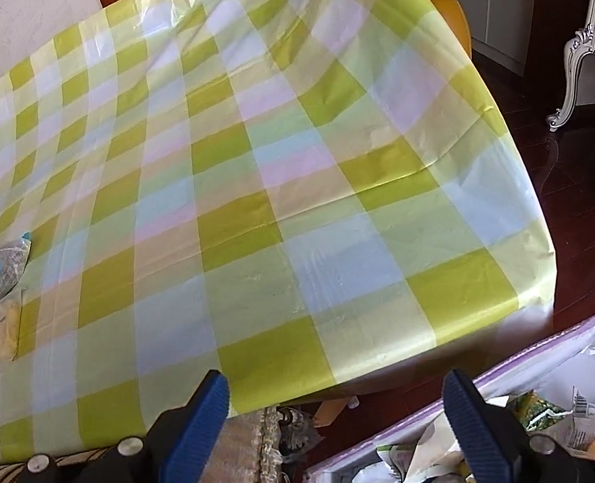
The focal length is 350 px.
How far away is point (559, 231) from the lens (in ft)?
2.831

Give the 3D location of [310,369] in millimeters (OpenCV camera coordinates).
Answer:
(6, 65, 171)

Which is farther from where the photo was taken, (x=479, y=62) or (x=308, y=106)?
(x=479, y=62)

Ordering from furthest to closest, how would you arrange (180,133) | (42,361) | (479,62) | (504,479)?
(479,62), (180,133), (42,361), (504,479)

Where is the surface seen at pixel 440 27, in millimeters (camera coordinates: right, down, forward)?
(100, -165, 214)

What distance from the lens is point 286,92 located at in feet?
1.112

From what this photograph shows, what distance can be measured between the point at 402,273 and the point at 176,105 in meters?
0.343

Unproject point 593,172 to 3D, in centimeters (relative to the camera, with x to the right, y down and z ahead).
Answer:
(110.6, -31.1, 97.9)

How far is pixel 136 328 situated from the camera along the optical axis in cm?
21.1

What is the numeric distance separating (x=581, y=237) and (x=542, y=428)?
938mm

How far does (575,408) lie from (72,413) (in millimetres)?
389

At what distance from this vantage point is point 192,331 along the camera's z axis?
0.200 m

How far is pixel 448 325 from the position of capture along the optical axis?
0.171 m

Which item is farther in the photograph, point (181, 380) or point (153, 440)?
point (181, 380)

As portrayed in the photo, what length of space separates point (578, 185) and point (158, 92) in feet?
4.236

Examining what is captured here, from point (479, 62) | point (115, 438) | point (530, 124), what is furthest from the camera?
point (479, 62)

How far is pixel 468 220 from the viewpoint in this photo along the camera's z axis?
8.15 inches

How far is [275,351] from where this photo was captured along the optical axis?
0.181m

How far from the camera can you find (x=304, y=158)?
276 millimetres

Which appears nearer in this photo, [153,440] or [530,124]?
[153,440]

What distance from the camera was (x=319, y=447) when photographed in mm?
192

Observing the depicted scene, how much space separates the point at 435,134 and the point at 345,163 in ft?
0.232

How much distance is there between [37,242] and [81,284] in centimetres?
12.9
